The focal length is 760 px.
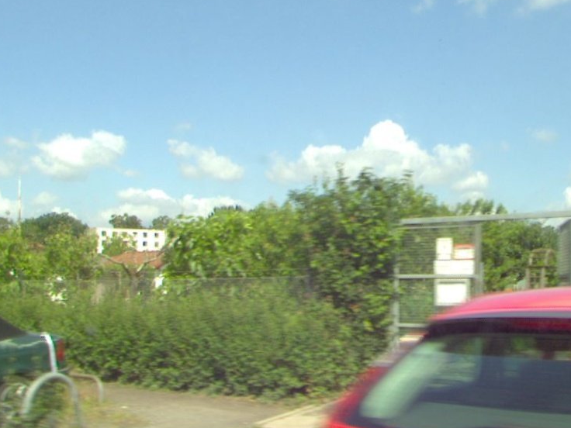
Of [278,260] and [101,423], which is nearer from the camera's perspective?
[101,423]

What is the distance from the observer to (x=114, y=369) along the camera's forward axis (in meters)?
11.9

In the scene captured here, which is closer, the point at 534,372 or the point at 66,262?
the point at 534,372

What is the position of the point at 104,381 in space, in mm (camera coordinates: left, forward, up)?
(2829, 11950, -2546)

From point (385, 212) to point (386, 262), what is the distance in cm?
70

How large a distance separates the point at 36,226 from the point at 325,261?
52.7ft

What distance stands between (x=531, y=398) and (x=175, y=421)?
225 inches

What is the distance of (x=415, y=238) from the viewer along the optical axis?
11.7m

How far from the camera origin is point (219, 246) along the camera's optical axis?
51.6 feet

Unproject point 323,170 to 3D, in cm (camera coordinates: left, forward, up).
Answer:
(-85, 1678, 90)

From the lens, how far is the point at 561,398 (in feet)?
11.7

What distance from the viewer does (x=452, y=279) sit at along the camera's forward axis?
430 inches

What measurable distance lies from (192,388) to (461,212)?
9.44 meters

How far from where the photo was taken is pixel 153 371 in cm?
1134

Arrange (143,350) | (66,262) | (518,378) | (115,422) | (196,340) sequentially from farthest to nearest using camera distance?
(66,262), (143,350), (196,340), (115,422), (518,378)

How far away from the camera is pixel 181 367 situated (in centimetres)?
1081

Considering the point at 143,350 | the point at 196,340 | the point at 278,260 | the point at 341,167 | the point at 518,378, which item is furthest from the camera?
the point at 341,167

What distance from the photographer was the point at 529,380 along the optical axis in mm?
3663

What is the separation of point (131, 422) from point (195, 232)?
7.40 meters

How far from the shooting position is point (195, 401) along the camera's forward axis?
32.7 feet

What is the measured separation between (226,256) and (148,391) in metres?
2.67

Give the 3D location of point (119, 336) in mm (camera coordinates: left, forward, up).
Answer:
(2548, 11833, -1829)

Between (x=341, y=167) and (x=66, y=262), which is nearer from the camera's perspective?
(x=341, y=167)
